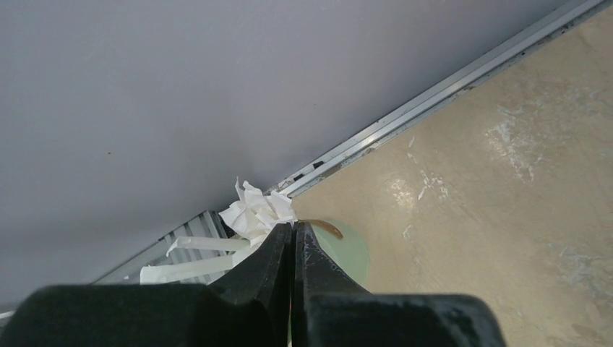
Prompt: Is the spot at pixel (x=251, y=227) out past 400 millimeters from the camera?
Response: no

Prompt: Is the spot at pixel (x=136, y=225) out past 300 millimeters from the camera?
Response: yes

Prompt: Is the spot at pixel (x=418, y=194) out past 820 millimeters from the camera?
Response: no

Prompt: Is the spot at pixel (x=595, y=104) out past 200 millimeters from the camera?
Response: yes

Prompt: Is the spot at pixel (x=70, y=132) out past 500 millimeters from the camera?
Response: no

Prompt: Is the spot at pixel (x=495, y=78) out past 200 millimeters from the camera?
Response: yes

